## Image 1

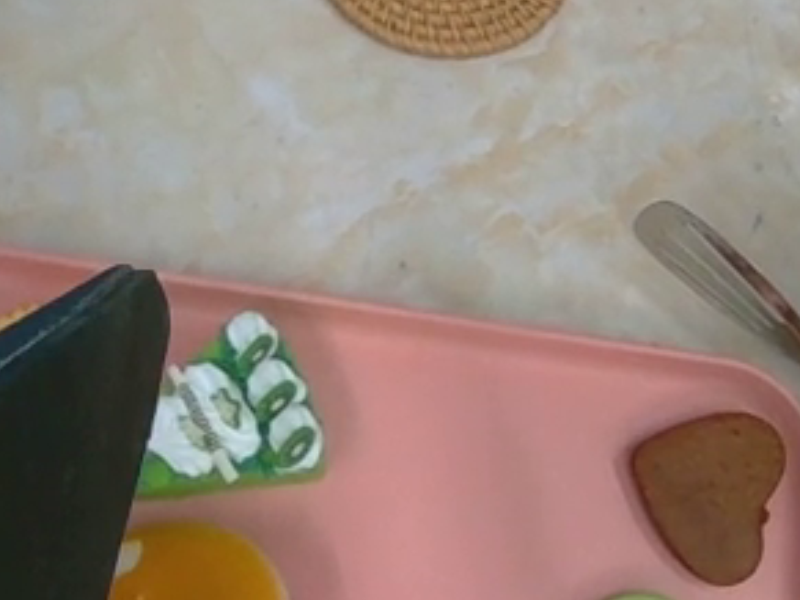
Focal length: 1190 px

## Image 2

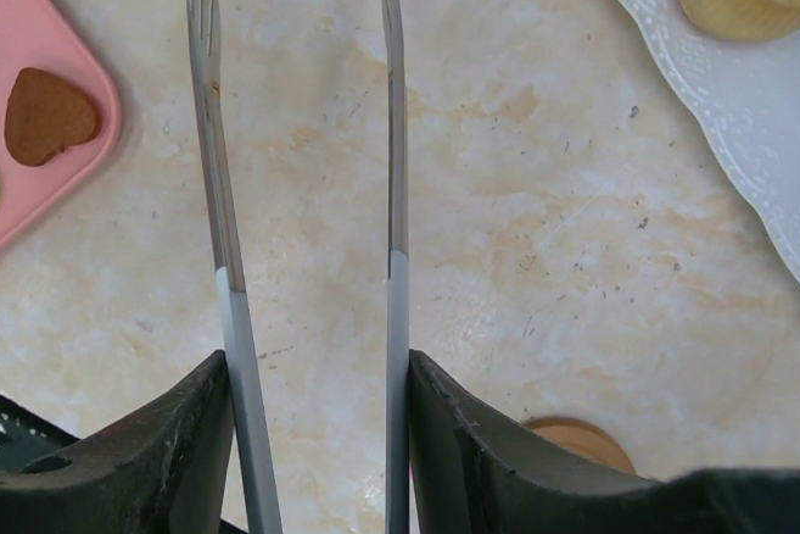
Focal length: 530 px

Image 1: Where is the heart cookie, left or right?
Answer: right
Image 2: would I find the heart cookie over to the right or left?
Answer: left
